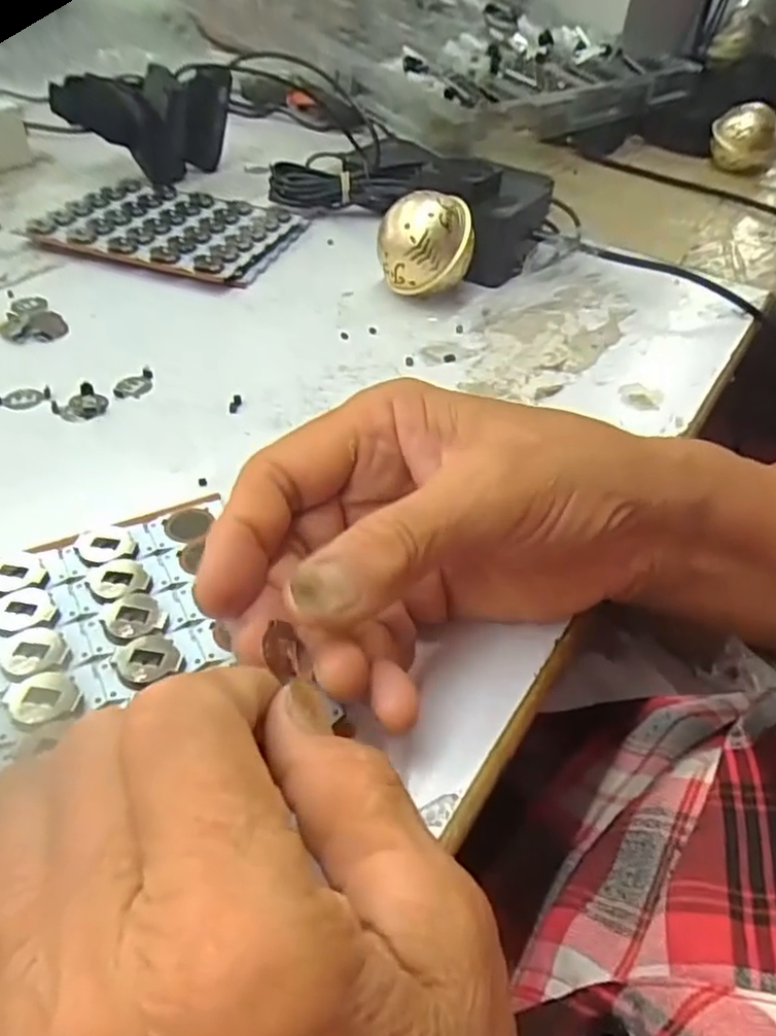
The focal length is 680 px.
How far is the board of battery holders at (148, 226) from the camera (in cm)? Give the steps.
Edges: (23, 232), (307, 222)
True size ~ 18.5 cm
Size in pixels = sqrt((307 - 23)**2 + (232 - 222)**2) = 284 px
Distance = focal length * true size / size in pixels = 680 * 18.5 / 284 = 44.3 cm
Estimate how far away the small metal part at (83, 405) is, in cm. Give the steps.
Edges: (50, 402), (108, 404)
True size ~ 2.6 cm
Size in pixels = sqrt((108 - 50)**2 + (404 - 402)**2) = 58 px
Distance = focal length * true size / size in pixels = 680 * 2.6 / 58 = 30.5 cm
